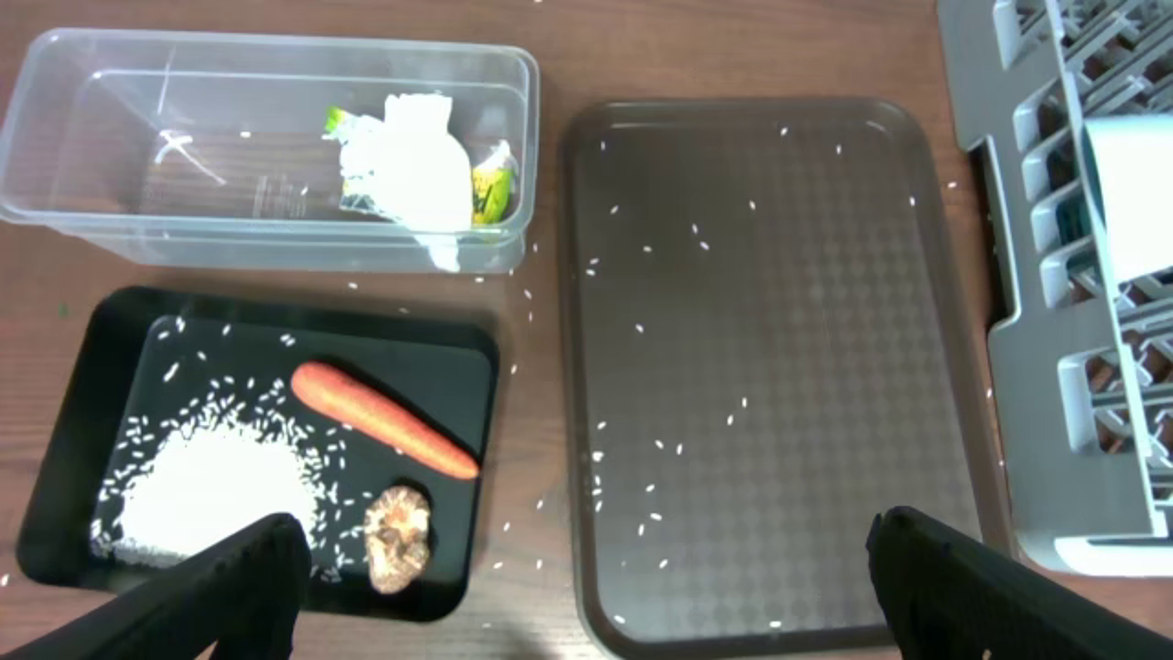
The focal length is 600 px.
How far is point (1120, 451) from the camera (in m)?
0.348
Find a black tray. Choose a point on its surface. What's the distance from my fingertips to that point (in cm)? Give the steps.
Where the fingertips would meet: pixel (585, 541), depth ≈ 9.5 cm
Black tray: pixel (783, 305), depth ≈ 44.8 cm
Ahead = object depth - fingertip depth = 44.8 - 9.5 = 35.3 cm
Right of the fingertips ≈ 14.6 cm
Down from the fingertips ≈ -5.3 cm
Distance = √(ahead² + right² + down²) = √(35.3² + 14.6² + (-5.3)²) = 38.6 cm
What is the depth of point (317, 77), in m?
0.410
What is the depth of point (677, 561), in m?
0.398
